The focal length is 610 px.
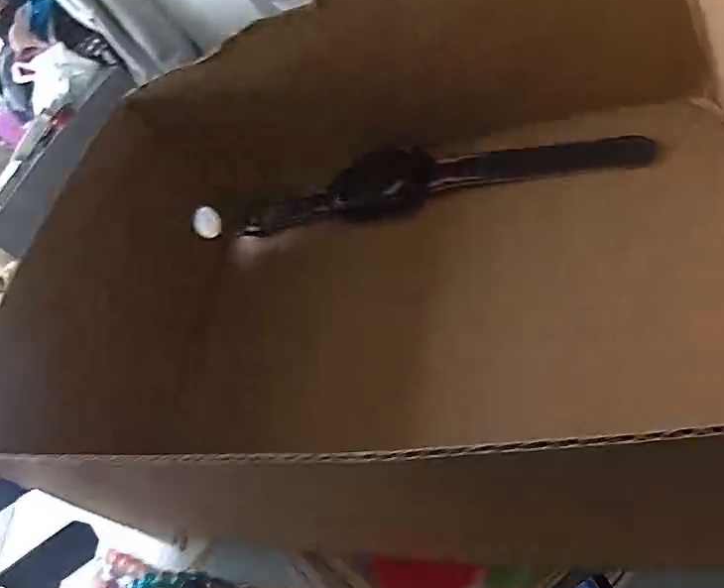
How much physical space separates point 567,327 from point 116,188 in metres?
0.249

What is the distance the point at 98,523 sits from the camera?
1.032 ft

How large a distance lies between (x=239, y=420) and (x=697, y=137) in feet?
0.838

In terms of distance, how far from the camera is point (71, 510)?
1.113 feet

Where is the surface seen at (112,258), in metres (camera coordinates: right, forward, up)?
(-0.135, 0.315, 0.025)

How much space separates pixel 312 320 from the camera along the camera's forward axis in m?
0.299

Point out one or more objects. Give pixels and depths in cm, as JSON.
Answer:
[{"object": "watch", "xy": [401, 182], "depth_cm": 30.8}]

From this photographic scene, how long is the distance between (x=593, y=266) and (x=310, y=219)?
6.64 inches

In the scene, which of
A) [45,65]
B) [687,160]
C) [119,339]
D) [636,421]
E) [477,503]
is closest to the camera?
[477,503]

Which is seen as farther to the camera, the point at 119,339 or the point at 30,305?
the point at 119,339

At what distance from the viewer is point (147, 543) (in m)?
0.283

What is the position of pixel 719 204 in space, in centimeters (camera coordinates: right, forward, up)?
(14.3, 21.8, 4.4)

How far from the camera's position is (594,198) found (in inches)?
9.91

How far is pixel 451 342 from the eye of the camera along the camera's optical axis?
246mm

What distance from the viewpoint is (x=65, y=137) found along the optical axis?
1.336 metres

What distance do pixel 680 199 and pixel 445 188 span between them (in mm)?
116

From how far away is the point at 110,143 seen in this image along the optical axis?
32.5 centimetres

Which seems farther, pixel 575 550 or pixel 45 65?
pixel 45 65
